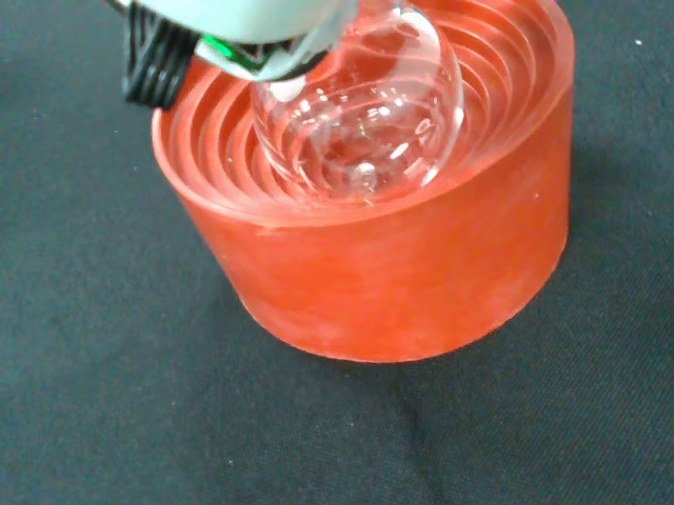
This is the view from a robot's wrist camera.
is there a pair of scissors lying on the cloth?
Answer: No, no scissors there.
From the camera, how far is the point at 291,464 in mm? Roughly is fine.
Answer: around 140 mm
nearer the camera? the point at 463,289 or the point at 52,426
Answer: the point at 463,289
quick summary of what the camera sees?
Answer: A clear, round-bottomed glass vessel sits in a red-orange ringed holder on dark fabric, with a pale device and black cables at the top edge.
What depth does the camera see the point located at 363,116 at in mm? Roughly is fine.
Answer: around 143 mm
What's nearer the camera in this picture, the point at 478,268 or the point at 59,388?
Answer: the point at 478,268
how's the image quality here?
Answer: It's a bit soft and grainy, with bright reflections on the glass.
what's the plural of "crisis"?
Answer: Crises.
